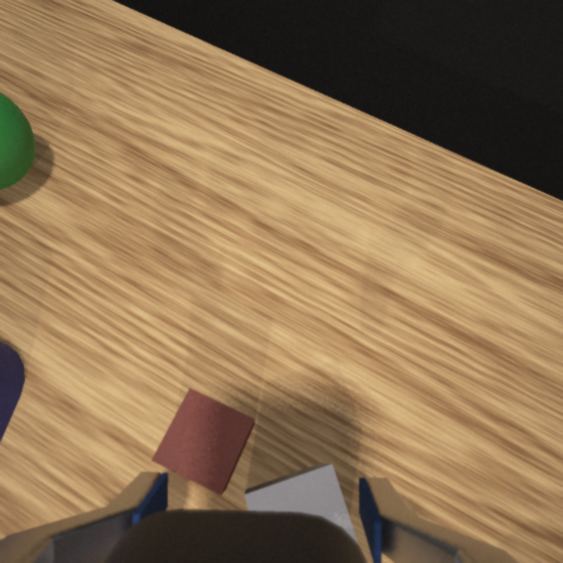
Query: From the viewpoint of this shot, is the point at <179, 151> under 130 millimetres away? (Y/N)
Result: N
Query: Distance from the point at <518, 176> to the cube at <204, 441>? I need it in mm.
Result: approx. 598 millimetres
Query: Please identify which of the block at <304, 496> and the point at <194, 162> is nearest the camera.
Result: the block at <304, 496>
